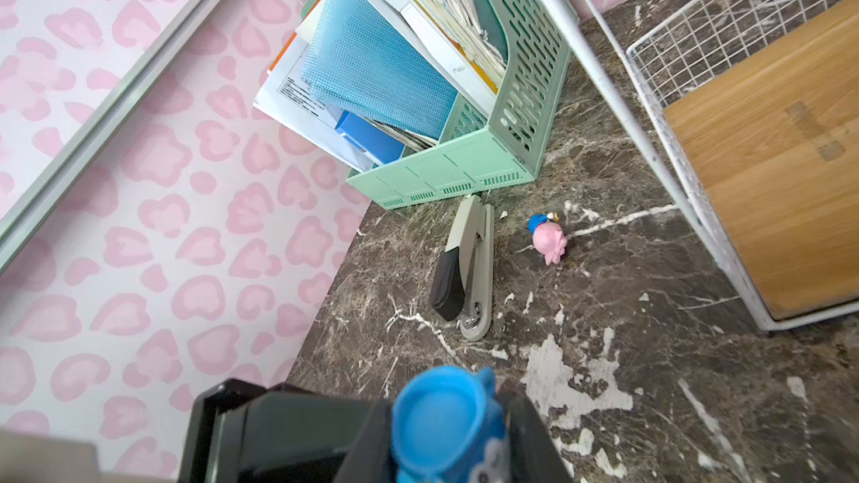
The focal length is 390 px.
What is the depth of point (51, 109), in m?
0.521
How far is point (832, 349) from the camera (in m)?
0.208
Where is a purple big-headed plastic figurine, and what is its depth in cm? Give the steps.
Position in the image: (549, 239)
Opposite edges: (538, 213), (559, 262)
Span in pixels = √((559 - 538)² + (262 - 213)²) = 53 px
Physical span ≈ 4.8 cm
Distance = focal length × physical span / span in pixels = 390 × 4.8 / 53 = 35.3 cm
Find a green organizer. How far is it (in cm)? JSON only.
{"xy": [482, 155], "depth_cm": 43.9}
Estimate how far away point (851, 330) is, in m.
0.207
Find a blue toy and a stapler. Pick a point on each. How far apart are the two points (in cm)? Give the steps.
Blue toy: at (448, 414), depth ≈ 8.6 cm
Stapler: at (460, 286), depth ≈ 37.8 cm
Difference in the image plane ≈ 3.6 cm
Depth difference = 37.8 - 8.6 = 29.2 cm
Total distance = √(difference in the image plane² + depth difference²) = √(3.6² + 29.2²) = 29.4 cm
